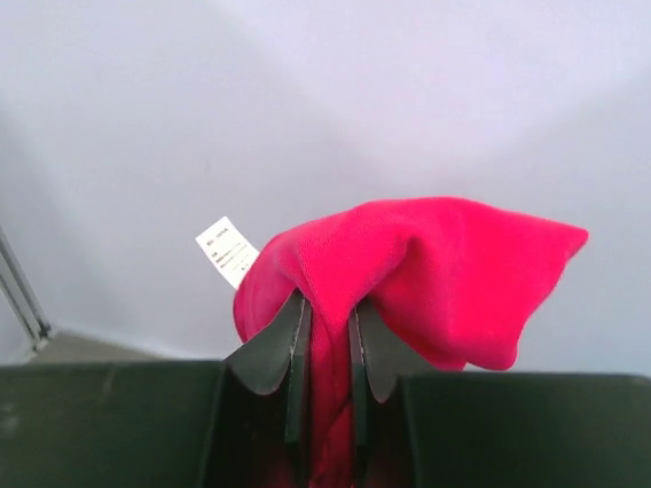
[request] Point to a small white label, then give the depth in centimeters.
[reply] (226, 251), 62.8 centimetres
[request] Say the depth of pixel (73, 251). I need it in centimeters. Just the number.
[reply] 71.5
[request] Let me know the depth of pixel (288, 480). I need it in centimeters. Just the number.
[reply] 7.4
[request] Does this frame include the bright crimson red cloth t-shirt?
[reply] yes
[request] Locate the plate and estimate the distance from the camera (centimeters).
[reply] not visible
